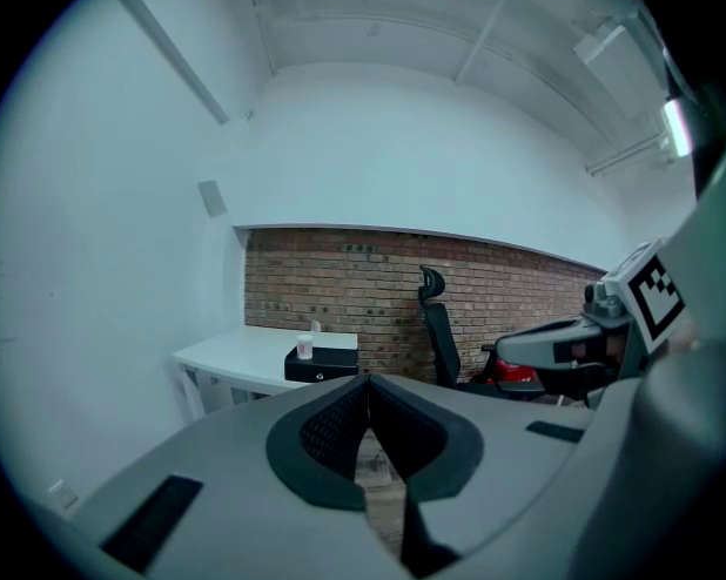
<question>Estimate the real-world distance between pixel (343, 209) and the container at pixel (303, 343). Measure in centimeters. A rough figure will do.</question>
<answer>about 76 centimeters</answer>
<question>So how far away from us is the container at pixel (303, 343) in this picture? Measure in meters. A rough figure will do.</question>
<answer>about 0.56 meters</answer>
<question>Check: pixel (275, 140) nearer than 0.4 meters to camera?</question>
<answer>no</answer>
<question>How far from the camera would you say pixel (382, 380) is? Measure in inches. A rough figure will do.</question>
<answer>about 4 inches</answer>
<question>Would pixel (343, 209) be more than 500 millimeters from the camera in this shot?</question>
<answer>yes</answer>
